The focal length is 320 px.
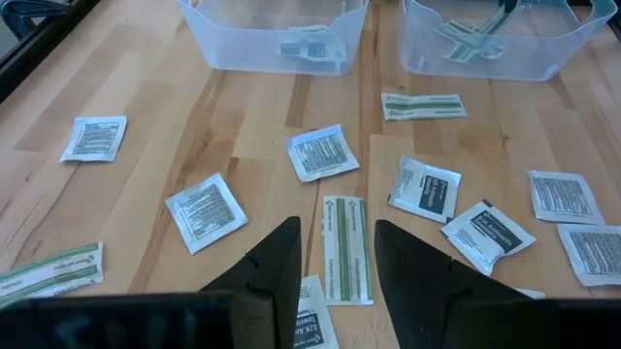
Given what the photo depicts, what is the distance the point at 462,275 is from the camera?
0.067 meters

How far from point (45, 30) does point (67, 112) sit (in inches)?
5.88

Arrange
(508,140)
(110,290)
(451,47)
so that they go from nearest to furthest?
(110,290) → (508,140) → (451,47)

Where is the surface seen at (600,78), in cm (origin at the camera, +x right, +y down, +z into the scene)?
(33.4, -11.5, 36.1)

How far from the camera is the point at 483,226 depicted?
0.258 m

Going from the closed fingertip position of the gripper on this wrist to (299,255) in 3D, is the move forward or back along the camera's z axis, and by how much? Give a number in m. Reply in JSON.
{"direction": "back", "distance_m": 0.021}

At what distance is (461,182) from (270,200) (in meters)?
0.173

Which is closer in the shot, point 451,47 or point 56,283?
point 56,283

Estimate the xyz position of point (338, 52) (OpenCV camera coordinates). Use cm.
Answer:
(2.7, -13.5, 34.1)

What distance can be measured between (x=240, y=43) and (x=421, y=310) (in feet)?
1.098

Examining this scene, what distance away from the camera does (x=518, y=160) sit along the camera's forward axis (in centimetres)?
29.7

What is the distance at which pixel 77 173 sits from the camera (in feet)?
0.954

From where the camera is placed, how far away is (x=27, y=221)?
26.4 centimetres

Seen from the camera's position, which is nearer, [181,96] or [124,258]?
[124,258]

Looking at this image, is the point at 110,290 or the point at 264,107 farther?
the point at 264,107

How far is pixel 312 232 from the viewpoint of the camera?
0.257m

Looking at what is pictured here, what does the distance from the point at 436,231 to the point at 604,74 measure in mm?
313

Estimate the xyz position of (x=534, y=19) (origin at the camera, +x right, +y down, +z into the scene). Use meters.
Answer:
(0.291, -0.207, 0.409)

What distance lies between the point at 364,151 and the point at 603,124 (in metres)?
0.253

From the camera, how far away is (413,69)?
0.366m

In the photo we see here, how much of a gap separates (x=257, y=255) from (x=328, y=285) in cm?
17.0

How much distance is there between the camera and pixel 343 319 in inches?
8.68

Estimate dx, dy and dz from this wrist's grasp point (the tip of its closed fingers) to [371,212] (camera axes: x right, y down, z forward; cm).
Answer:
(3.9, 1.1, 15.7)

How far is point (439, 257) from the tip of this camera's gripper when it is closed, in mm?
39

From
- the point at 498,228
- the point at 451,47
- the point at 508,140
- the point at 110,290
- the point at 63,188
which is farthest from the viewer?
the point at 451,47

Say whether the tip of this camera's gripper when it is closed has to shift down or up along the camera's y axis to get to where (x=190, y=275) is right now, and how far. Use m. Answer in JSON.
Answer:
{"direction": "down", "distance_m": 0.056}

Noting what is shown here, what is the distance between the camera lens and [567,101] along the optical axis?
0.341m
